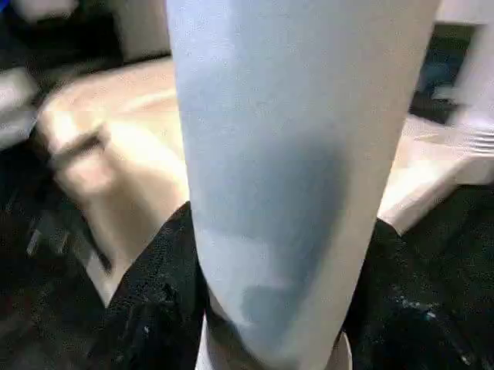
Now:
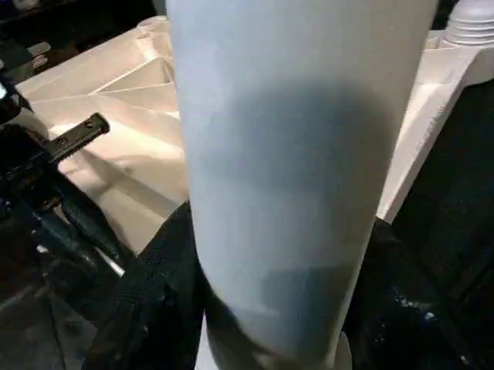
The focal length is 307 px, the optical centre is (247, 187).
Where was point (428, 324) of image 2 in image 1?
on the gripper
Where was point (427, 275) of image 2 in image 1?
on the gripper
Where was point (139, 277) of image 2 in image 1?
on the gripper
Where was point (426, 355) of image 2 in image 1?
on the gripper
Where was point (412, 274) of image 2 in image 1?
on the gripper
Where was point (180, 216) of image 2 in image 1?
on the gripper
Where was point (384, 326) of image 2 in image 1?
on the gripper
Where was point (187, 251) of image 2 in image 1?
on the gripper
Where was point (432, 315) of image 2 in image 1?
on the gripper
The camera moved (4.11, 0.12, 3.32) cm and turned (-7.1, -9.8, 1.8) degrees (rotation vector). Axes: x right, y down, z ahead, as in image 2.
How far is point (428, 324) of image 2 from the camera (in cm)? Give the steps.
Same point in image 1: it moves with the camera, so can't triangulate
Depth by eye ~ 5.4 cm
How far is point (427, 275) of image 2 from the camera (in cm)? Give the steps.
Same point in image 1: it moves with the camera, so can't triangulate
Depth by eye ~ 6.3 cm
